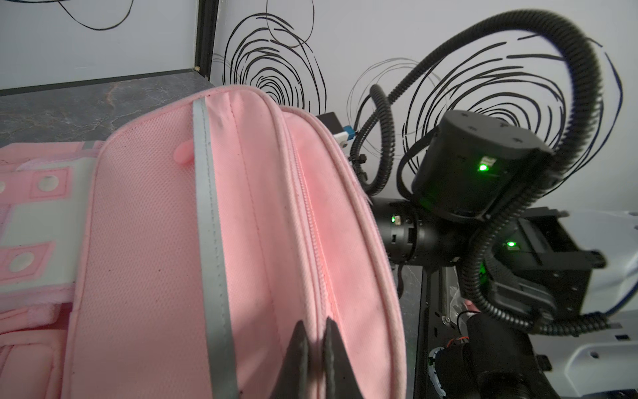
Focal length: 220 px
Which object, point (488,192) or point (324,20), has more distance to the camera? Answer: My answer is point (324,20).
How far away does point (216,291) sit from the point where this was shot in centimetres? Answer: Roughly 9.6 centimeters from the viewpoint.
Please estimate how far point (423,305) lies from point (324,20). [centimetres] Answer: Roughly 56.1 centimeters.
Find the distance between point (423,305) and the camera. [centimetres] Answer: That's 41.9 centimeters.
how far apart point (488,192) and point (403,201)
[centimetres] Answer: Approximately 6.1 centimeters.
